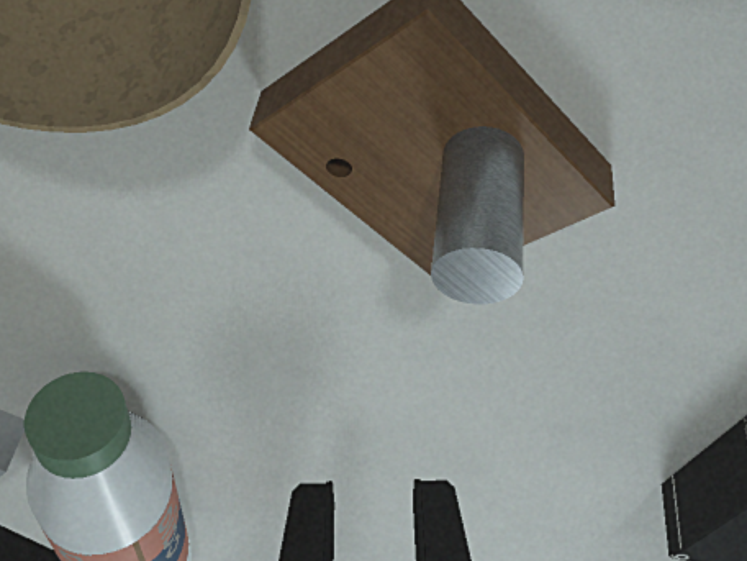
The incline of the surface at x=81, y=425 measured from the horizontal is 90 degrees.
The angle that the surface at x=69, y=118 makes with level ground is 81 degrees.
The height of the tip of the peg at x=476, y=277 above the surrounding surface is 3.1 cm.
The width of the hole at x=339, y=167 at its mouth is 0.6 cm.
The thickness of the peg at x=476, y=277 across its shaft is 1.7 cm.
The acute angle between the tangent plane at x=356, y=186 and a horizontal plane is 0 degrees.
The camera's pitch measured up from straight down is 53 degrees.
